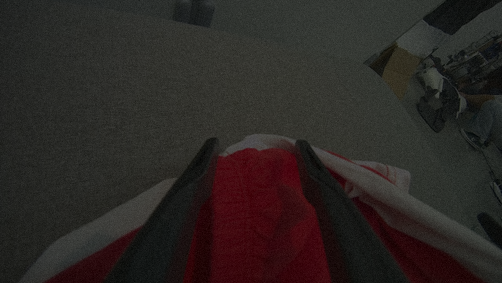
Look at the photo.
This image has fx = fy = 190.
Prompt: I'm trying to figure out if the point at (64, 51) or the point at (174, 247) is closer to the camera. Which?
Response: That's the point at (174, 247).

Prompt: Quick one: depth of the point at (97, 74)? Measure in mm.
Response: Depth: 139mm.

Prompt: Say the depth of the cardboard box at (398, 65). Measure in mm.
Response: The depth is 1031mm.

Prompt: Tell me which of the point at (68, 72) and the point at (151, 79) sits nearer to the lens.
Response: The point at (68, 72), it seems.

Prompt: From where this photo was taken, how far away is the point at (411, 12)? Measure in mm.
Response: It's about 680mm away.

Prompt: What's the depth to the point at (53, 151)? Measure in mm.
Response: Its depth is about 103mm.

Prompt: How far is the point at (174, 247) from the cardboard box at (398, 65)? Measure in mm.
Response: Roughly 1357mm.

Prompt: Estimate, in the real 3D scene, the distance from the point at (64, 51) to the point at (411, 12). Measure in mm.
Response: They're about 1003mm apart.

